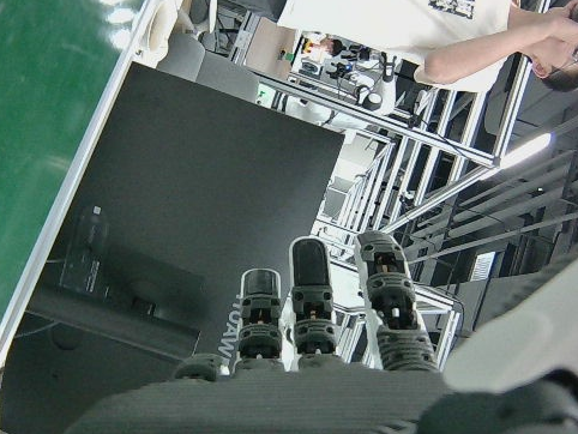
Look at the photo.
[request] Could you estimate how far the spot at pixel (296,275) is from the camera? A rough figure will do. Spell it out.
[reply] twenty-four centimetres
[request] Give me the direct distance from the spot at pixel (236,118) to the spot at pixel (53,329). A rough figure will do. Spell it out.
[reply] thirty-six centimetres
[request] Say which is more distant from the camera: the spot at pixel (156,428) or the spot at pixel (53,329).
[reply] the spot at pixel (53,329)
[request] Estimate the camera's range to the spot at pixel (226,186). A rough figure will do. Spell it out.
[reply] sixty-two centimetres
